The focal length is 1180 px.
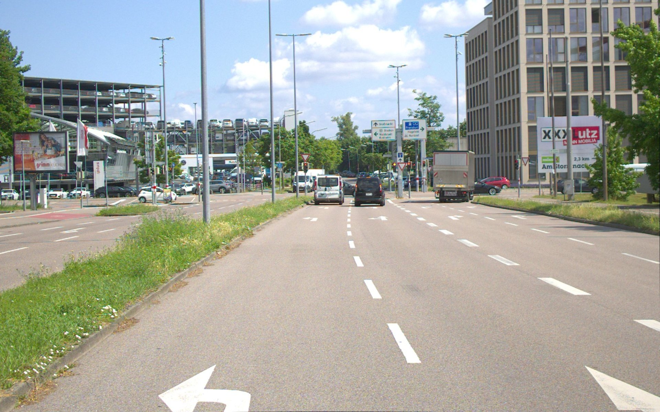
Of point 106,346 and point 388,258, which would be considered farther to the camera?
point 388,258

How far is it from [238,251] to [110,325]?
1469cm

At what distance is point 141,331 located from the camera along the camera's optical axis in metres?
12.5

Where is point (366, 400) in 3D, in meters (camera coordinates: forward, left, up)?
(8.62, -0.29, -1.45)

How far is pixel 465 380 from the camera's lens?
9342 millimetres

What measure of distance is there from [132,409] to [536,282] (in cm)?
1189

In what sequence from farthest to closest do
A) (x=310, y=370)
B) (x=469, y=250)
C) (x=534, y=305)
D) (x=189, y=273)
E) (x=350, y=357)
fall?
(x=469, y=250), (x=189, y=273), (x=534, y=305), (x=350, y=357), (x=310, y=370)

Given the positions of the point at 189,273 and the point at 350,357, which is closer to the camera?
the point at 350,357

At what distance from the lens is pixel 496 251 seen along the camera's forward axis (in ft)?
88.8

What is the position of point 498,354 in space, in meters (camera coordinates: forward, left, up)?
(10.99, -1.59, -1.41)

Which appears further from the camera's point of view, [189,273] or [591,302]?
[189,273]

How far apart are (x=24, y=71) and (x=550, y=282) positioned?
66254 millimetres

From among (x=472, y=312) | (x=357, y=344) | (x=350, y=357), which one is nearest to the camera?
(x=350, y=357)

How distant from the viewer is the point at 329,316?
14.0 metres

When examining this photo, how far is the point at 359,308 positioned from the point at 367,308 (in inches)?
4.1

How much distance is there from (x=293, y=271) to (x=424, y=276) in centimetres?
257

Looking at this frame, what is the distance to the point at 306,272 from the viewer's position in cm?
2073

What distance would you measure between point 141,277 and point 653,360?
25.3 feet

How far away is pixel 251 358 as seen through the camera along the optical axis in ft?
34.6

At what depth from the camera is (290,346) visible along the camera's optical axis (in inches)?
450

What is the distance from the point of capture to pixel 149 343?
11.6 meters

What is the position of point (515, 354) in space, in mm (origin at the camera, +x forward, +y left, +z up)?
(11011, -1752, -1417)

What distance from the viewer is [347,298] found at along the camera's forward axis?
1640 centimetres
